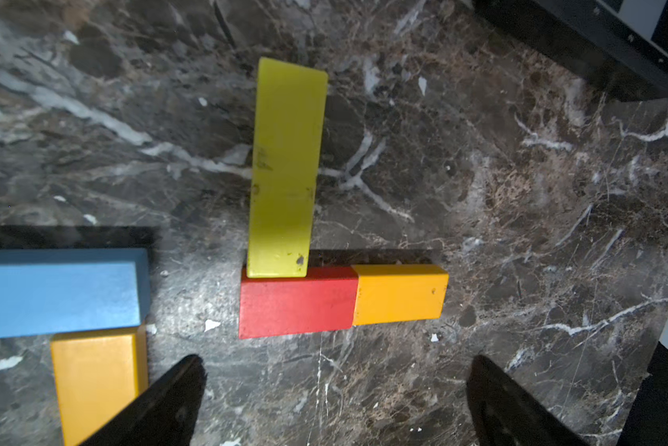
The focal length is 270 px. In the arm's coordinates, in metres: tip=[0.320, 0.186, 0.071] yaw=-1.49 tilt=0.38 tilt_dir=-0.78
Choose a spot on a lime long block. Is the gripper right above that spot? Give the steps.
Lime long block: at (286, 167)
Where the gripper would land: (308, 297)
Offset right in the image ≈ -0.010 m
Offset up in the image ≈ 0.063 m
Image right, in the arm's axes = (cos(yaw), sin(yaw)) = (cos(-1.49), sin(-1.49)) = (0.081, -0.997)
Image up, in the arm's axes = (-sin(yaw), cos(yaw)) = (0.997, 0.081)
Move = offset right × image right + offset up × image up = -0.010 × (0.081, -0.997) + 0.063 × (0.997, 0.081) = (0.062, 0.015) m
New position = tip + move = (0.320, 0.186) + (0.062, 0.015) = (0.382, 0.201) m
Distance to move = √(0.062² + 0.015²) = 0.064 m
Lined up (within 0.02 m)? 0.064 ≥ 0.02, so no
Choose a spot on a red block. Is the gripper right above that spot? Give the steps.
Red block: at (298, 301)
Where the gripper would land: (308, 297)
Offset right in the image ≈ -0.006 m
Offset up in the image ≈ -0.002 m
Image right, in the arm's axes = (cos(yaw), sin(yaw)) = (cos(-1.49), sin(-1.49)) = (0.081, -0.997)
Image up, in the arm's axes = (-sin(yaw), cos(yaw)) = (0.997, 0.081)
Move = offset right × image right + offset up × image up = -0.006 × (0.081, -0.997) + (-0.002) × (0.997, 0.081) = (-0.002, 0.006) m
New position = tip + move = (0.320, 0.186) + (-0.002, 0.006) = (0.318, 0.192) m
Distance to move = √((-0.002)² + 0.006²) = 0.006 m
Lined up (within 0.02 m)? 0.006 < 0.02, so yes
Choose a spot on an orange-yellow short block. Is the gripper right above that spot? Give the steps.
Orange-yellow short block: at (398, 294)
Where the gripper would land: (308, 297)
Offset right in the image ≈ 0.054 m
Offset up in the image ≈ -0.006 m
Image right, in the arm's axes = (cos(yaw), sin(yaw)) = (cos(-1.49), sin(-1.49)) = (0.081, -0.997)
Image up, in the arm's axes = (-sin(yaw), cos(yaw)) = (0.997, 0.081)
Move = offset right × image right + offset up × image up = 0.054 × (0.081, -0.997) + (-0.006) × (0.997, 0.081) = (-0.002, -0.054) m
New position = tip + move = (0.320, 0.186) + (-0.002, -0.054) = (0.318, 0.132) m
Distance to move = √((-0.002)² + (-0.054)²) = 0.054 m
Lined up (within 0.02 m)? 0.054 ≥ 0.02, so no
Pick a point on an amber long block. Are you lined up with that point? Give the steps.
Amber long block: at (97, 381)
Where the gripper would land: (308, 297)
Offset right in the image ≈ -0.095 m
Offset up in the image ≈ -0.023 m
Image right, in the arm's axes = (cos(yaw), sin(yaw)) = (cos(-1.49), sin(-1.49)) = (0.081, -0.997)
Image up, in the arm's axes = (-sin(yaw), cos(yaw)) = (0.997, 0.081)
Move = offset right × image right + offset up × image up = -0.095 × (0.081, -0.997) + (-0.023) × (0.997, 0.081) = (-0.031, 0.093) m
New position = tip + move = (0.320, 0.186) + (-0.031, 0.093) = (0.289, 0.279) m
Distance to move = √((-0.031)² + 0.093²) = 0.098 m
Lined up (within 0.02 m)? 0.098 ≥ 0.02, so no
